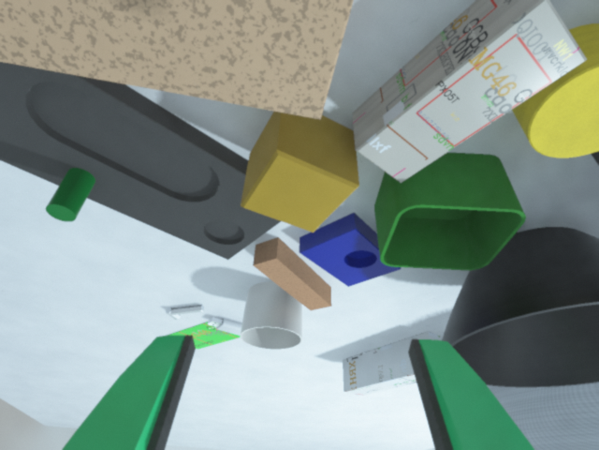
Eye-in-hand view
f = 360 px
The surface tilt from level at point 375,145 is 0 degrees.
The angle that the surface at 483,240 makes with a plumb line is 0 degrees.
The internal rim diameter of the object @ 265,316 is 2.1 in.
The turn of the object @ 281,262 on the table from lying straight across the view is 59 degrees.
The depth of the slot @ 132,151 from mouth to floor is 0.2 in.
